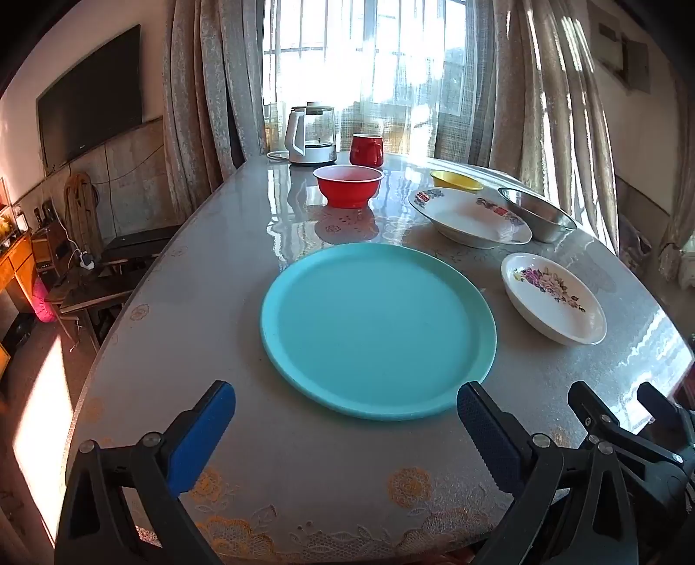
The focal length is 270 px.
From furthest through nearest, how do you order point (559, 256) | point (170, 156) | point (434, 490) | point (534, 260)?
1. point (170, 156)
2. point (559, 256)
3. point (534, 260)
4. point (434, 490)

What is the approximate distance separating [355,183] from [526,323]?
285 millimetres

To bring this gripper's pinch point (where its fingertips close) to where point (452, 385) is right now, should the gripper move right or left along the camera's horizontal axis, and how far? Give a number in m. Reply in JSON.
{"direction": "right", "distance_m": 0.072}

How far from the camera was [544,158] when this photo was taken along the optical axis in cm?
73.3

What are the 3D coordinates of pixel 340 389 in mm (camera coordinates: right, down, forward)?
(-3, 55, 160)

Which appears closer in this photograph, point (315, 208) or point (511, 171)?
point (315, 208)

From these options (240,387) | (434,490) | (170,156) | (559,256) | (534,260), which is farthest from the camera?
(170,156)

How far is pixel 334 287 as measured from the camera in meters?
0.23

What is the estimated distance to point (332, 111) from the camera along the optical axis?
1.837ft

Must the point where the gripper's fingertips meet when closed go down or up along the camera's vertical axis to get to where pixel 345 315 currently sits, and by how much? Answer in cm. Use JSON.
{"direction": "up", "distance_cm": 2.4}

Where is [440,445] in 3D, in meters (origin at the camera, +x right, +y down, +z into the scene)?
(0.056, 0.085, 0.134)

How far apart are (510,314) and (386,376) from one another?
148mm

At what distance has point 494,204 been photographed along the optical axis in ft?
1.24

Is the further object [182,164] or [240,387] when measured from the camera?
[182,164]

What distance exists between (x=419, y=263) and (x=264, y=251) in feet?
0.56

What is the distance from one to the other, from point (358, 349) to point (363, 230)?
0.19m

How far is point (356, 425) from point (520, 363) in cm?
14.2

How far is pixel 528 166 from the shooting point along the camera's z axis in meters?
0.83

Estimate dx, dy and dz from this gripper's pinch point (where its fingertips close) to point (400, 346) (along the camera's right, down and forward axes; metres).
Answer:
(0.040, -0.002, 0.059)

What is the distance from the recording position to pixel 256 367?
17.4 cm

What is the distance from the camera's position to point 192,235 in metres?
0.32

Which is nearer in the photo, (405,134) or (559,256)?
(559,256)

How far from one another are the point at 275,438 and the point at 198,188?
124.3cm

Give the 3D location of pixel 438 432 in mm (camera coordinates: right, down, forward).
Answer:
(56, 79, 141)

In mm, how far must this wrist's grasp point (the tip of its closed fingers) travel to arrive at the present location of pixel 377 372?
48

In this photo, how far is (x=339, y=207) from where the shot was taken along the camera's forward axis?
39.6 cm

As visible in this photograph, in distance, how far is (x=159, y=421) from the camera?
132 millimetres
